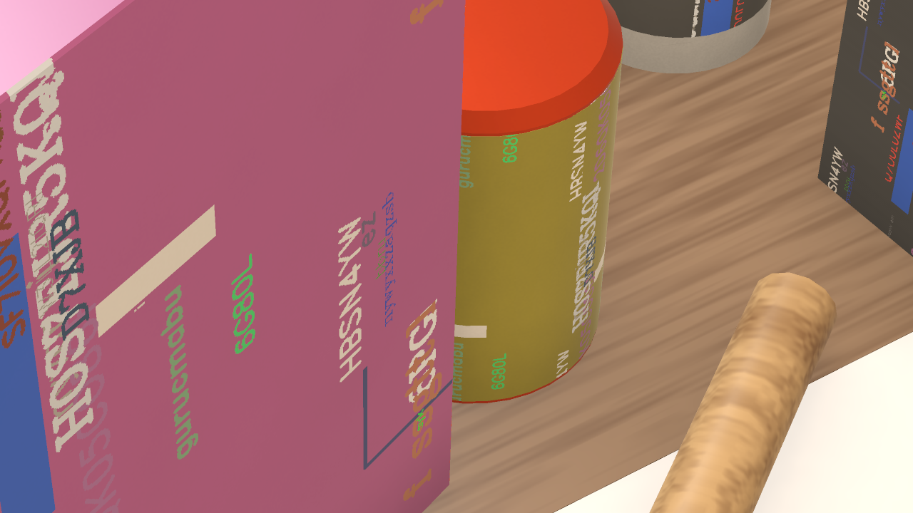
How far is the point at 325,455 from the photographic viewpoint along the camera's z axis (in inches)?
25.46

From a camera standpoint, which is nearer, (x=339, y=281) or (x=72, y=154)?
(x=72, y=154)

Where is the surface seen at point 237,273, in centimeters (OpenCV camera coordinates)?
(-4.7, 0.4, 56.8)

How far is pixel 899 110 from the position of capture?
0.76 m

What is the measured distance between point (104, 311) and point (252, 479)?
101 mm

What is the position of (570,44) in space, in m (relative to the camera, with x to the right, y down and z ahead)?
(0.029, -0.054, 0.683)

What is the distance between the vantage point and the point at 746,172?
810 mm

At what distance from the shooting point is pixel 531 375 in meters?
0.73

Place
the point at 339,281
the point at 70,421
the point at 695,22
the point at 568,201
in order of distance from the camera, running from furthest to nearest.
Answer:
the point at 695,22 > the point at 568,201 > the point at 339,281 > the point at 70,421

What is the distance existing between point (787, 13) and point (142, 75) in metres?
0.40

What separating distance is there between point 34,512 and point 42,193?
0.08m

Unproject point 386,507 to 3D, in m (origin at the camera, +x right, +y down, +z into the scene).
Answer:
(-0.018, 0.065, 0.692)

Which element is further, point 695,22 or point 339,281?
point 695,22

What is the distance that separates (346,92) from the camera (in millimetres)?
572

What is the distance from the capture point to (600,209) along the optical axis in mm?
713

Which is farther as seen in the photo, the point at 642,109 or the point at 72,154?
the point at 642,109

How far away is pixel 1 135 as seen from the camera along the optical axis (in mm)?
472

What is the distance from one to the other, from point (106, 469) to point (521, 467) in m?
0.19

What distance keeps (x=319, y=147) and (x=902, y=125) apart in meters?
0.25

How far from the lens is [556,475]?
725 millimetres

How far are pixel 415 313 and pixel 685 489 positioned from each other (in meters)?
0.09

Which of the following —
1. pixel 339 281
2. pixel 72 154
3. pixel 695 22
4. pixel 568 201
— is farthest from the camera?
pixel 695 22

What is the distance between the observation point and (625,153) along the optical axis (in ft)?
2.67
